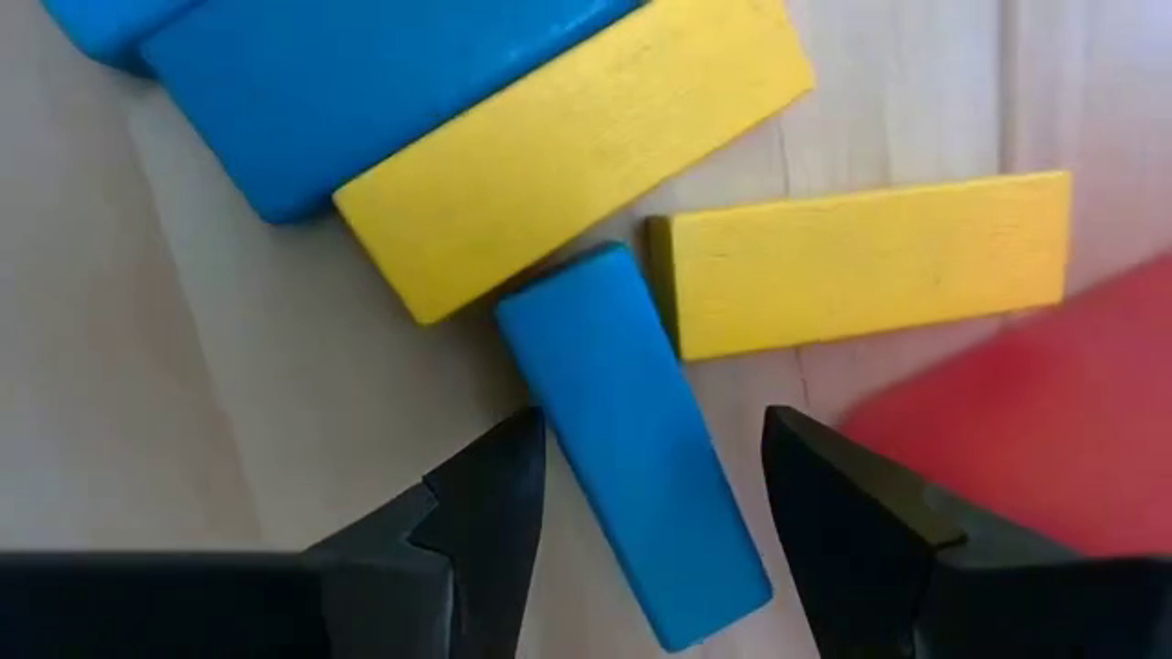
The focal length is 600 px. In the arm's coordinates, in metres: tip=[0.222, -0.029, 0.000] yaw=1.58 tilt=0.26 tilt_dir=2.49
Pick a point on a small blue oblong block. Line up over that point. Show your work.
Small blue oblong block: pixel (632, 442)
Spot straight below the gripper: (653, 433)
Gap right in the picture ≈ -0.007 m
Gap up in the picture ≈ 0.003 m
Picture right, in the arm's axes = (cos(yaw), sin(yaw)) = (cos(1.58), sin(1.58)) = (-0.009, 1.000)
Picture up, in the arm's axes = (-sin(yaw), cos(yaw)) = (-1.000, -0.009)
Move = gap right · picture right + gap up · picture up = -0.007 · (-0.009, 1.000) + 0.003 · (-1.000, -0.009) = (-0.003, -0.007) m
Goal = tip + move = (0.222, -0.029) + (-0.003, -0.007) = (0.219, -0.036) m
Length of the move = √((-0.003)² + (-0.007)²) = 0.008 m
Lined up already (within 0.02 m)? 0.008 < 0.02, so yes
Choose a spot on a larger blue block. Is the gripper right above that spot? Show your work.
Larger blue block: pixel (348, 83)
Spot straight below the gripper: (653, 433)
Gap right in the picture ≈ -0.048 m
Gap up in the picture ≈ 0.057 m
Picture right, in the arm's axes = (cos(yaw), sin(yaw)) = (cos(1.58), sin(1.58)) = (-0.009, 1.000)
Picture up, in the arm's axes = (-sin(yaw), cos(yaw)) = (-1.000, -0.009)
Move = gap right · picture right + gap up · picture up = -0.048 · (-0.009, 1.000) + 0.057 · (-1.000, -0.009) = (-0.057, -0.049) m
Goal = tip + move = (0.222, -0.029) + (-0.057, -0.049) = (0.165, -0.078) m
Length of the move = √((-0.057)² + (-0.049)²) = 0.075 m
Lined up (within 0.02 m)? 0.075 ≥ 0.02, so no
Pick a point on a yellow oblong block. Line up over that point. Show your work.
Yellow oblong block: pixel (579, 156)
Spot straight below the gripper: (653, 433)
Gap right in the picture ≈ -0.016 m
Gap up in the picture ≈ 0.048 m
Picture right, in the arm's axes = (cos(yaw), sin(yaw)) = (cos(1.58), sin(1.58)) = (-0.009, 1.000)
Picture up, in the arm's axes = (-sin(yaw), cos(yaw)) = (-1.000, -0.009)
Move = gap right · picture right + gap up · picture up = -0.016 · (-0.009, 1.000) + 0.048 · (-1.000, -0.009) = (-0.048, -0.016) m
Goal = tip + move = (0.222, -0.029) + (-0.048, -0.016) = (0.174, -0.045) m
Length of the move = √((-0.048)² + (-0.016)²) = 0.051 m
Lined up already (within 0.02 m)? 0.051 ≥ 0.02, so no
